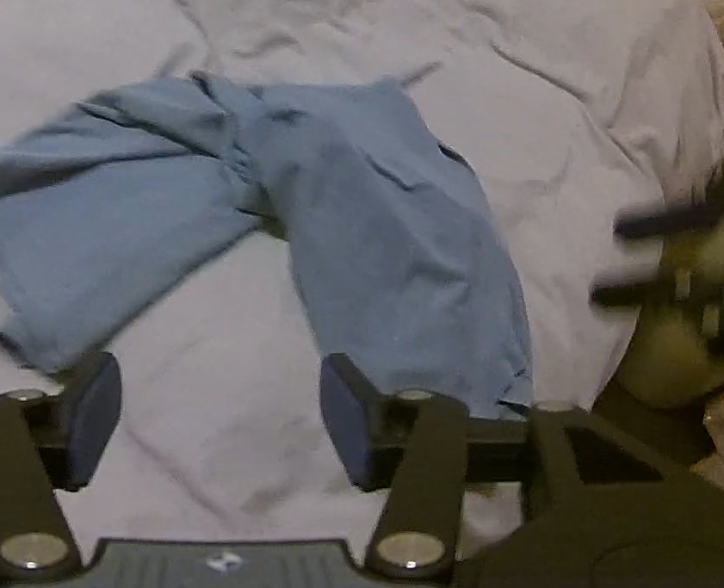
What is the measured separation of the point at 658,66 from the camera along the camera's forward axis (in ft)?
2.30

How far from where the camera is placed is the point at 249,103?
0.46m

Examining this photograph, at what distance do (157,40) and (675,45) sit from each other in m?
0.65

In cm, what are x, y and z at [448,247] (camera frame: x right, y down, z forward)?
(5.7, -2.9, 42.0)

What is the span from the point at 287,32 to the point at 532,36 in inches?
11.67

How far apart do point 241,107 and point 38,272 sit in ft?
0.67

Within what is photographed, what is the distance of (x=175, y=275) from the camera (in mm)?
352

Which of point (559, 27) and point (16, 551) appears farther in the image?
point (559, 27)

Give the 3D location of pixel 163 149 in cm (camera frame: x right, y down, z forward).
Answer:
(-13.3, -9.8, 41.4)

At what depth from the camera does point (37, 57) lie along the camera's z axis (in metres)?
0.42

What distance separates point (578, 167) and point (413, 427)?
0.53 m

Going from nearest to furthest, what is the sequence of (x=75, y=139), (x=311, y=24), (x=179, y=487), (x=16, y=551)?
(x=16, y=551) < (x=179, y=487) < (x=75, y=139) < (x=311, y=24)

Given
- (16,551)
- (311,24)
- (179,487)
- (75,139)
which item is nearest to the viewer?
(16,551)

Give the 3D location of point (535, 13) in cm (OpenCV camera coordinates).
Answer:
(22.0, -32.5, 70.4)

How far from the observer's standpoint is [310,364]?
34.7cm

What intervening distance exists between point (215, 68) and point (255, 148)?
109 millimetres

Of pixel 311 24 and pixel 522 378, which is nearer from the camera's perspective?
pixel 522 378

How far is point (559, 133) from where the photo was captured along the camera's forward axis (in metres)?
0.58

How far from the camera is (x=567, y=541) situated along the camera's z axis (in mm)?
67

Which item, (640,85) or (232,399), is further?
(640,85)

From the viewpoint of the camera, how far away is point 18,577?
0.182ft

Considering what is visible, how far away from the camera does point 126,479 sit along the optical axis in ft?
0.93

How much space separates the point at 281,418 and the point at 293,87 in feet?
0.93
